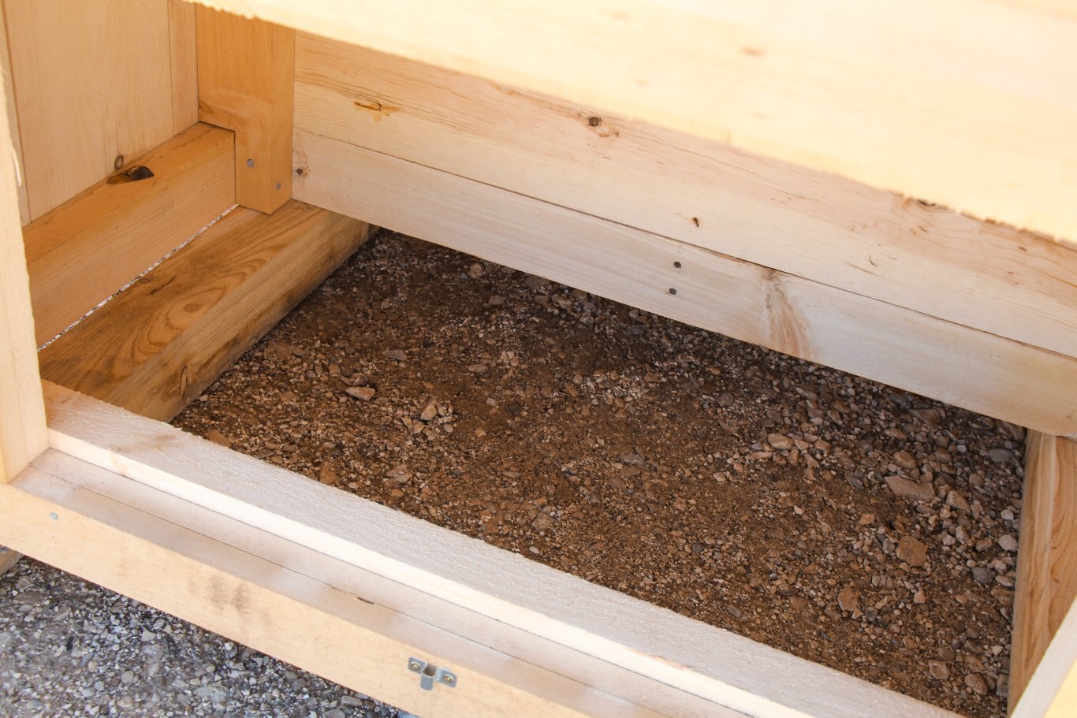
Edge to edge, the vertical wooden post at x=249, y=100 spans 0.10 m.
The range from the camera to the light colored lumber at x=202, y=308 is 1.61 m.
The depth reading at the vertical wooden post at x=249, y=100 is 1.72 m.
